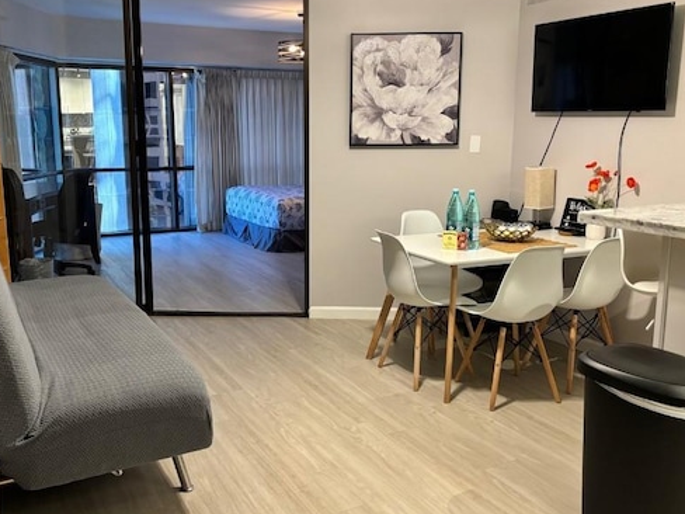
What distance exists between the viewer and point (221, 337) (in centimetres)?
427

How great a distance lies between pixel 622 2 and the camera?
3618mm

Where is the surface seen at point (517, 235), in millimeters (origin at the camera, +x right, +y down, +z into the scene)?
(949, -119, 3544)

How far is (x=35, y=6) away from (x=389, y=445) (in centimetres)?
391

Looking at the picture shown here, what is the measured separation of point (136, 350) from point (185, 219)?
5.83 metres

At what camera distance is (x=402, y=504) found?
2.40m

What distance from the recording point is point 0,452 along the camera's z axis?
1.93 meters

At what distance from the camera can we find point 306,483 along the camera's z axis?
2534 millimetres

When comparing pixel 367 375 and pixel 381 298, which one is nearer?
pixel 367 375

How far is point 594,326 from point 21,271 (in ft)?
12.8

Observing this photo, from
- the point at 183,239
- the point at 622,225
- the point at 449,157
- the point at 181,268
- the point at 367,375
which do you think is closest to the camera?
the point at 622,225

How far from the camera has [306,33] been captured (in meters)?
4.29

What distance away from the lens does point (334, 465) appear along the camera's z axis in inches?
105

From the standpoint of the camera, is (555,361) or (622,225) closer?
(622,225)

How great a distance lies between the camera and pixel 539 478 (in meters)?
2.59

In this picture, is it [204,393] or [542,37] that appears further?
[542,37]

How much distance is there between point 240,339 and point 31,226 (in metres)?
1.84

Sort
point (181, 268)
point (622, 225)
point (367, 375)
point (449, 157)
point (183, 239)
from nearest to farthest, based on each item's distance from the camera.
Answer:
point (622, 225), point (367, 375), point (449, 157), point (181, 268), point (183, 239)

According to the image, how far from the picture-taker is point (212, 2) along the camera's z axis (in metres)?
6.05

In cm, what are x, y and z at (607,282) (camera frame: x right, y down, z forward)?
(132, 13, 327)

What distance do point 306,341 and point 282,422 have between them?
1135mm

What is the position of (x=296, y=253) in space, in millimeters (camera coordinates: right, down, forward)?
(-482, -37, 6819)

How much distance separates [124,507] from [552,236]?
2695 mm
